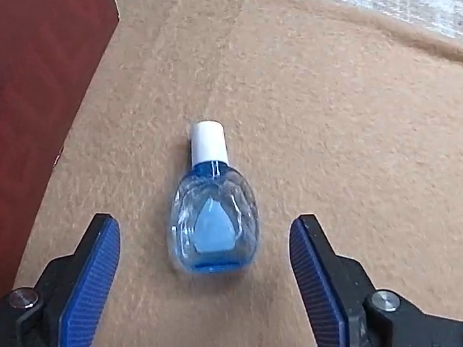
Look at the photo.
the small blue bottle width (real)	3 centimetres
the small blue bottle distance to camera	13 centimetres
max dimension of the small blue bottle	6 centimetres
